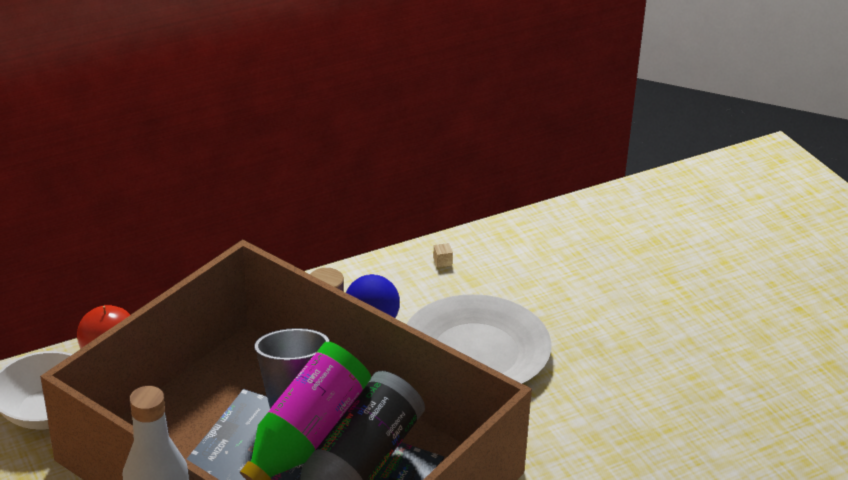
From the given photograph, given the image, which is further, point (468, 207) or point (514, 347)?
point (468, 207)

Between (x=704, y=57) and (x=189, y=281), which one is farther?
(x=704, y=57)

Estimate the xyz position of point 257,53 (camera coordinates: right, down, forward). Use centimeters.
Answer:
(-23.1, -25.9, 214.0)

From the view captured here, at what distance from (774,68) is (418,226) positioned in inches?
66.93

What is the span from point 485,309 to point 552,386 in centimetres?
14.2

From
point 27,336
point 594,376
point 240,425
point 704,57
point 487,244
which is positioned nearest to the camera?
point 240,425

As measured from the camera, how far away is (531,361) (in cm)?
176.3

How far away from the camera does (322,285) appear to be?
1694mm

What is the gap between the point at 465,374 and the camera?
5.279 feet

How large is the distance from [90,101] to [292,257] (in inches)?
17.91

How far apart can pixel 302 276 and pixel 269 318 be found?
4.07 inches

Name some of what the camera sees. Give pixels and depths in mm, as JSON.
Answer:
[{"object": "plate", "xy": [488, 332], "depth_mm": 1816}, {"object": "block", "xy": [443, 255], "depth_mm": 1912}]

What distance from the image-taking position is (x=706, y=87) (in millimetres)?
3956

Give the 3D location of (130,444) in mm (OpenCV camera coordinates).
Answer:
(-288, 201, 1514)

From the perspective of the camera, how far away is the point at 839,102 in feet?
12.635

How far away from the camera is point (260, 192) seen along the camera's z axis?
2278mm

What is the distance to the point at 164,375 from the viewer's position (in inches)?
67.85

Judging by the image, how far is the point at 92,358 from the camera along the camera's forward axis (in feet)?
5.278
